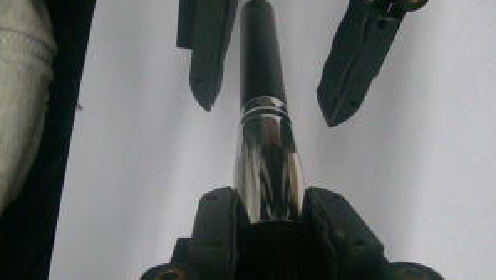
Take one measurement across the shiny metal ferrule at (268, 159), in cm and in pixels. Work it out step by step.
True span ≈ 1.5 cm
Opposite edges: (237, 159), (299, 159)
Span in the image = 299 - 237 = 62 px
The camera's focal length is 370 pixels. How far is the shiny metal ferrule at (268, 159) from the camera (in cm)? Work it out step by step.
Depth = focal length · true span / span in the image = 370 · 1.5 / 62 = 9.0 cm
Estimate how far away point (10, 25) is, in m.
0.218
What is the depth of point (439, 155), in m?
0.219
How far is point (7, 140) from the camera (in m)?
0.216
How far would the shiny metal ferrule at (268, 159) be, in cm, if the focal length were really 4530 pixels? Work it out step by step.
Depth = focal length · true span / span in the image = 4530 · 1.5 / 62 = 109.6 cm
